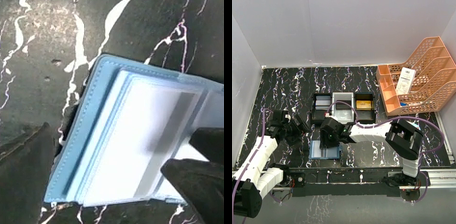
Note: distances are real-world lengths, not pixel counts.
The distance separating the spot at pixel (33, 122) and the spot at pixel (187, 166) is roughly 0.09 m.
Looking through the camera, the spot at pixel (207, 175) is about 0.21 m away.
The spot at pixel (19, 34) has a depth from the camera of 0.18 m.
Seen from the camera, the spot at pixel (119, 109) lies at a depth of 0.22 m.
The camera is separated from the spot at pixel (27, 101) by 0.21 m.
The spot at pixel (33, 122) appears at a camera distance of 0.22 m.
The estimated depth of the spot at pixel (40, 77) from the camera is 0.20 m.
